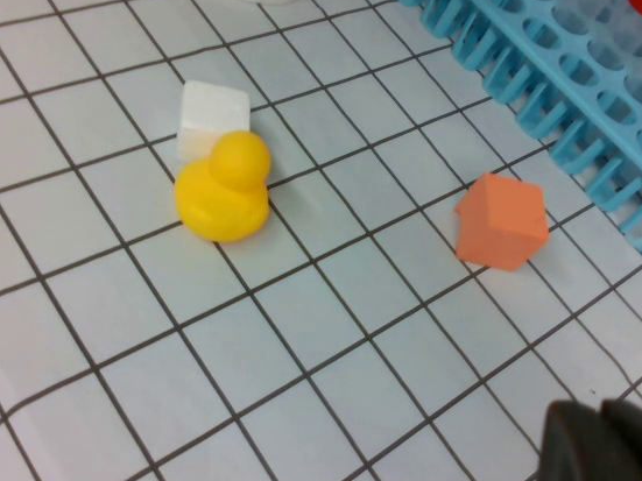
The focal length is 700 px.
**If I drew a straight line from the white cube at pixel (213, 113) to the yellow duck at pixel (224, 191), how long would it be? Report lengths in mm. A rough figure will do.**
46 mm

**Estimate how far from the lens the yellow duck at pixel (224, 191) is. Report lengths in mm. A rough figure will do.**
334 mm

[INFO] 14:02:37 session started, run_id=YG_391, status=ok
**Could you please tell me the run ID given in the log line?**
The run ID in the log line is YG_391.

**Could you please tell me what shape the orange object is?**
The orange object is shaped like a cube.

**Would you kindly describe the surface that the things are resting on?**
They are resting on a white tiled surface with a grid of dark lines.

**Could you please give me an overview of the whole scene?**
A yellow toy duck sits next to a white block, with an orange block off to the right, all on a white surface with dark grid lines. Part of a light blue plastic item with holes in it shows at the upper right, with a bit of something red at its edge. A dark, blurry shape, possibly part of the gripper, is visible in the lower right corner.

